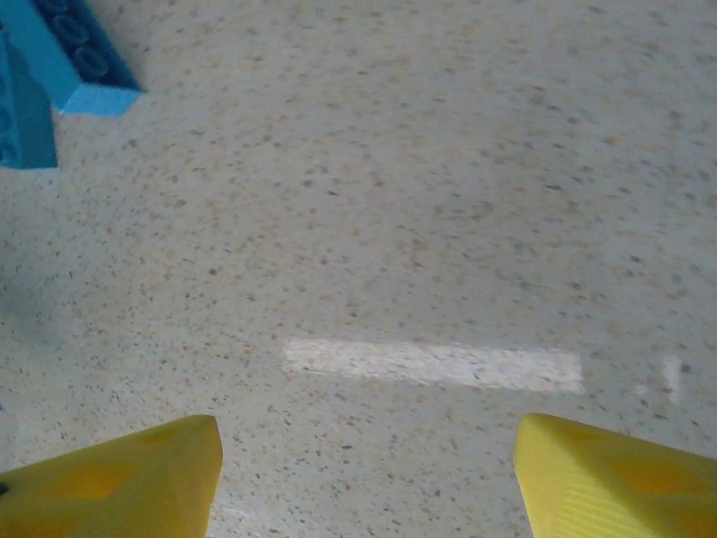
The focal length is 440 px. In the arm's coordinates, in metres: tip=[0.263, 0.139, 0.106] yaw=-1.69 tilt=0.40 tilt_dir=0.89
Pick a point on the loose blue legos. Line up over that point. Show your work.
Loose blue legos: pixel (68, 68)
Where the gripper would land: (445, 302)
Offset right in the image ≈ -0.150 m
Offset up in the image ≈ 0.096 m
Image right, in the arm's axes = (cos(yaw), sin(yaw)) = (cos(-1.69), sin(-1.69)) = (-0.119, -0.993)
Image up, in the arm's axes = (-sin(yaw), cos(yaw)) = (0.993, -0.119)
Move = offset right · image right + offset up · image up = -0.150 · (-0.119, -0.993) + 0.096 · (0.993, -0.119) = (0.113, 0.138) m
Target = tip + move = (0.263, 0.139) + (0.113, 0.138) = (0.376, 0.277) m
Distance to move = √(0.113² + 0.138²) = 0.178 m
Lined up before moving (within 0.02 m)? 0.178 ≥ 0.02, so no
